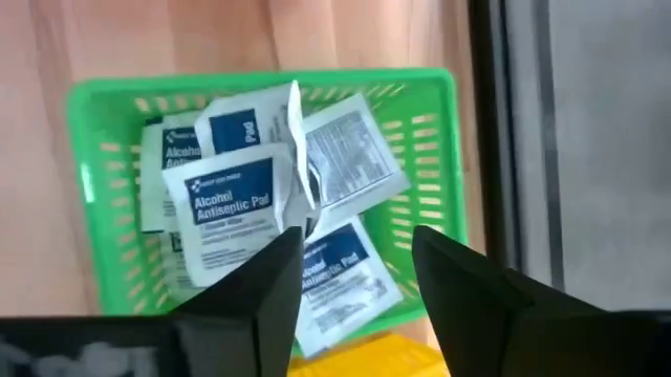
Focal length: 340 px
> If this shot were printed on clear film and looked at from the back, would the square white-blue alcohol wipe packet at <229, 189> appear on the right or left of the alcohol antiseptic pad packet at <362, 176>?
right
> Scanning the photo from the right edge inward, does the white printed packet at <350, 289> show up earlier than the square white-blue alcohol wipe packet at <229, 189>?
yes
> If you convert top-origin pixel y to y-up coordinates using y' = height - y, which has the smaller y', the square white-blue alcohol wipe packet at <229, 189> or the white printed packet at <350, 289>?
the white printed packet
> Scanning this photo from top to bottom, which do you reach first, the square white-blue alcohol wipe packet at <229, 189> or the white printed packet at <350, 289>?
the square white-blue alcohol wipe packet
